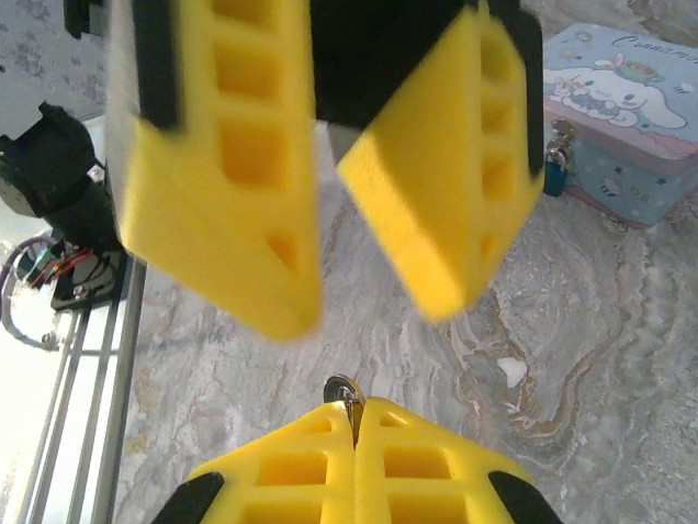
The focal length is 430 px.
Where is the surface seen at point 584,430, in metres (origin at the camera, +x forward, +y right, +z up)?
(0.263, 0.146, -0.104)

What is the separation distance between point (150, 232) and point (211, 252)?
0.010 m

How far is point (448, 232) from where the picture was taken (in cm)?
8.4

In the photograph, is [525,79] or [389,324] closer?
[525,79]

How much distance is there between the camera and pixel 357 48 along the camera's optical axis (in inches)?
4.44

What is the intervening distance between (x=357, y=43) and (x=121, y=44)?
0.227 feet

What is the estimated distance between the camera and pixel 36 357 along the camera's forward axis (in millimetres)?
394

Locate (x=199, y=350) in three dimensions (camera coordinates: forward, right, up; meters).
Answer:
(0.360, -0.126, -0.075)

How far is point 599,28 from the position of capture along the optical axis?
395 mm

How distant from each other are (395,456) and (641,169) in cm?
32.5

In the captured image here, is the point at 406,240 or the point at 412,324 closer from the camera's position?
the point at 406,240

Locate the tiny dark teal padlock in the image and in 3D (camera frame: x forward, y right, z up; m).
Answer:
(556,174), at (0.367, 0.179, 0.076)

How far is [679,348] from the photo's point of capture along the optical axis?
280 millimetres

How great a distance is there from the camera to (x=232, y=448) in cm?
30.3

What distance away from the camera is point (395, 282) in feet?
1.184

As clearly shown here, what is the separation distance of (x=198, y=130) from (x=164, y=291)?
0.391 meters

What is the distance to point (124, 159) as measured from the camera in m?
0.061

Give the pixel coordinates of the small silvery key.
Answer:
(346,396)

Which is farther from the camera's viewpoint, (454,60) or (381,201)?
(381,201)

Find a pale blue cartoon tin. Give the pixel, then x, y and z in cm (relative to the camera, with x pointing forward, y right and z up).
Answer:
(629, 121), at (31.4, 20.8, 10.4)
